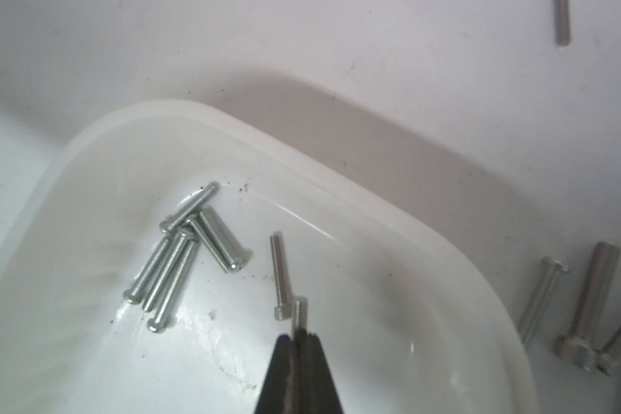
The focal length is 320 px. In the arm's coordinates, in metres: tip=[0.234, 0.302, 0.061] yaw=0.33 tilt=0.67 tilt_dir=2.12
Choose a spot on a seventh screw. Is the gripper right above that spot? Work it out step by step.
Seventh screw: pixel (299, 311)
Where the gripper would land: (290, 353)
Gap right in the image: about -0.004 m
Gap up in the image: about 0.001 m
Image right, in the arm's axes = (cos(yaw), sin(yaw)) = (cos(0.33), sin(0.33)) = (0.946, 0.324)
Image up, in the arm's axes = (-sin(yaw), cos(yaw)) = (-0.324, 0.946)
Move = gap right * image right + gap up * image up = -0.004 * (0.946, 0.324) + 0.001 * (-0.324, 0.946) = (-0.004, 0.000) m
Target = tip + move = (0.234, 0.302) + (-0.004, 0.000) = (0.230, 0.302) m
Length of the move = sqrt((-0.004)^2 + 0.000^2) = 0.004 m
Lined up (within 0.02 m)? 0.004 < 0.02, so yes
